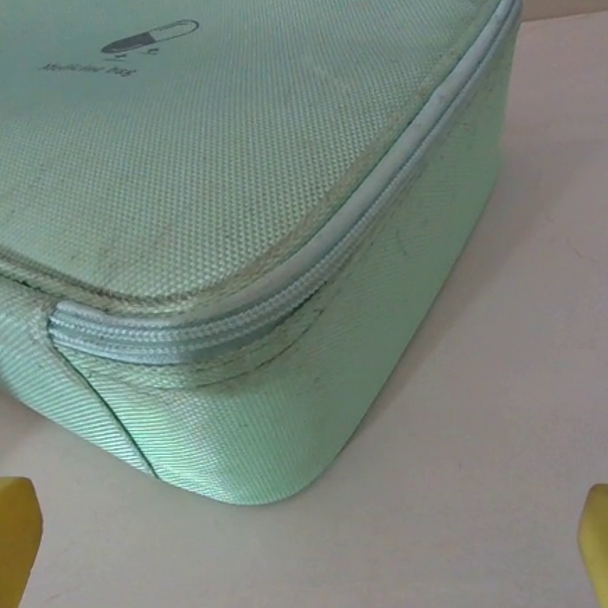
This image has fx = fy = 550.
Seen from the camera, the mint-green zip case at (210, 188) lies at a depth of 13.2 cm.
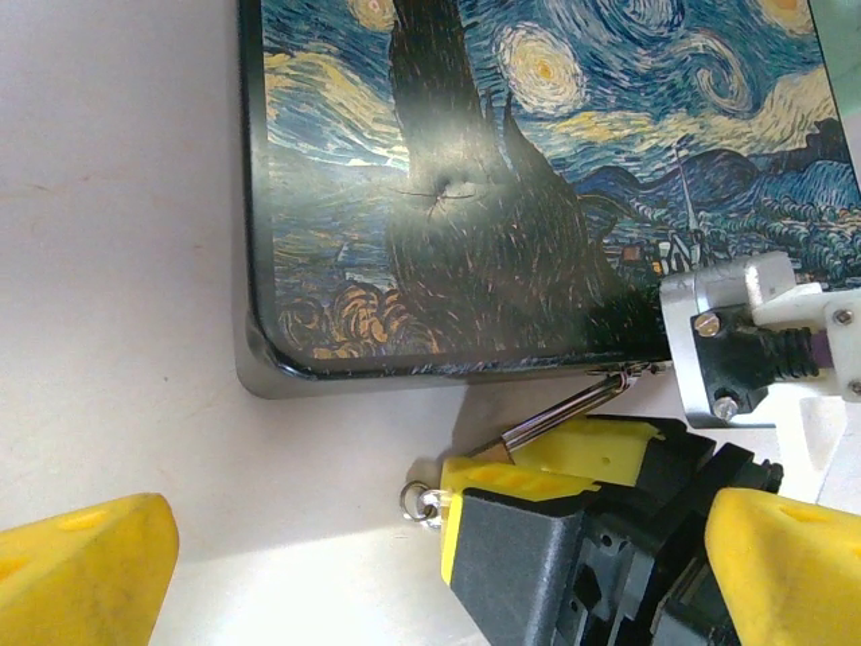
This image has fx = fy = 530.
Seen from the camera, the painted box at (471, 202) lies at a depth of 14.7 cm.
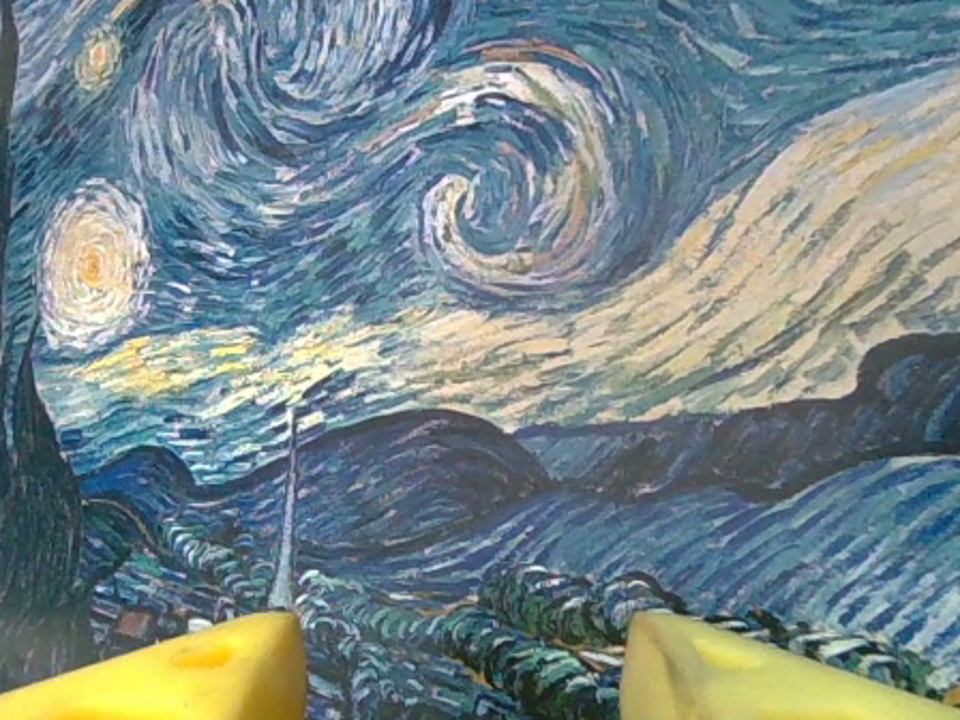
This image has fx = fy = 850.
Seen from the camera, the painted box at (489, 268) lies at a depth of 10.7 cm.
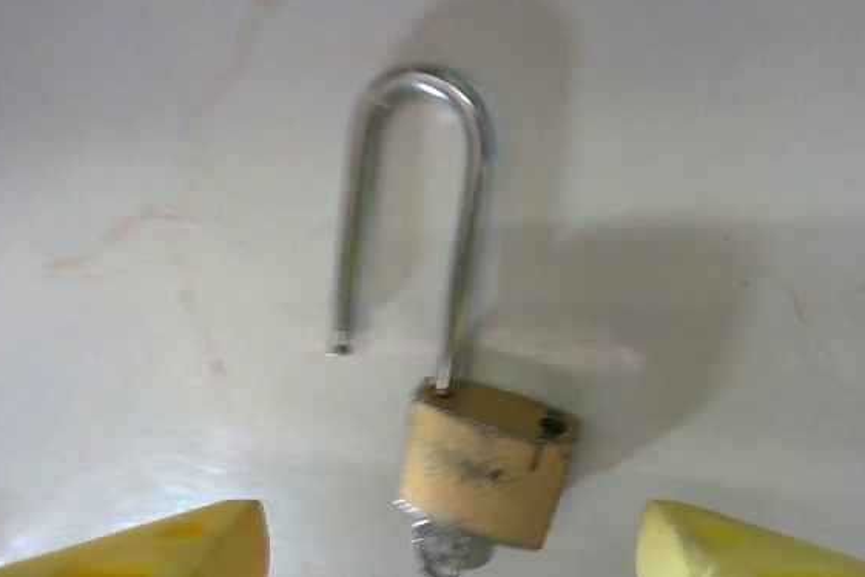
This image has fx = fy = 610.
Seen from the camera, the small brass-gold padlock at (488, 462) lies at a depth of 10.6 cm.
